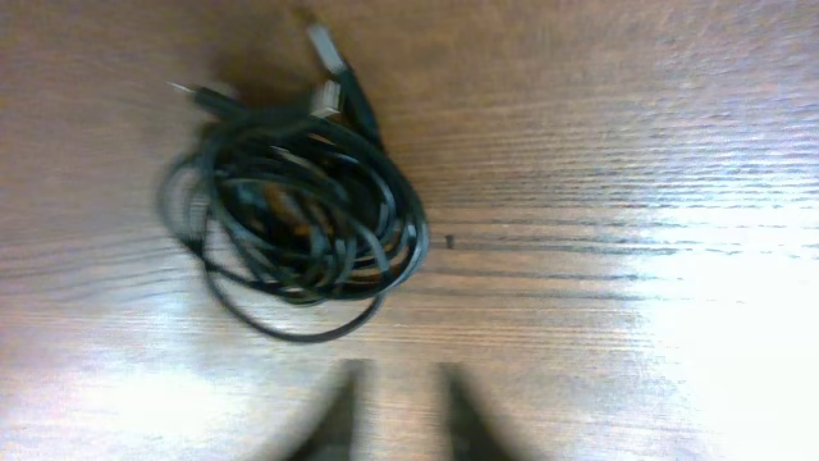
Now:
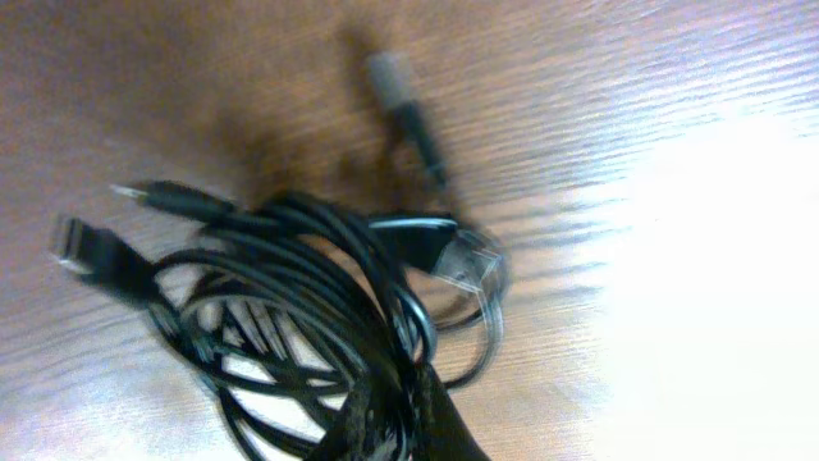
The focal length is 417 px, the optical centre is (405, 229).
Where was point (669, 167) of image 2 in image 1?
[700, 198]
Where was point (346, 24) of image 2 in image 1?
[464, 35]
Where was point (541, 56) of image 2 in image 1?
[615, 90]
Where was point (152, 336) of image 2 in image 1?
[237, 256]
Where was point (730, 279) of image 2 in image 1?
[730, 301]
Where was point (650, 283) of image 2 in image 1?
[662, 292]
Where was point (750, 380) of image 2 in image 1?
[729, 392]
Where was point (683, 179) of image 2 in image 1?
[709, 211]
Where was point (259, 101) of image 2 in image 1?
[378, 82]
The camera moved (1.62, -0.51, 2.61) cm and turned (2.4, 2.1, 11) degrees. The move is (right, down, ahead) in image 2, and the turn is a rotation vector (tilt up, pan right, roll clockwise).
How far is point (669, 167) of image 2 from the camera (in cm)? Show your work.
In image 1: (700, 198)
Lens distortion: small
With the camera's turn undone = (700, 198) rotated by (-2.4, -2.1, -11) degrees = (667, 163)
Shift in y = 163 - 167 = -4 px, too small to triangulate
Depth: about 10.8 cm
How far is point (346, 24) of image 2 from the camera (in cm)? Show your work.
In image 1: (464, 35)
Lens distortion: small
With the camera's turn undone = (464, 35) rotated by (-2.4, -2.1, -11) degrees = (412, 50)
Shift in x = 412 - 346 = 66 px
Pixels from centre = 412 - 405 = 7 px
Depth = (focal length * move right - pixels from centre * move ahead) / shift = (417 * 1.62 - 7 * 2.61) / 66 = (675.54 - 18.27) / 66 = 657.27 / 66 = 10.0 cm
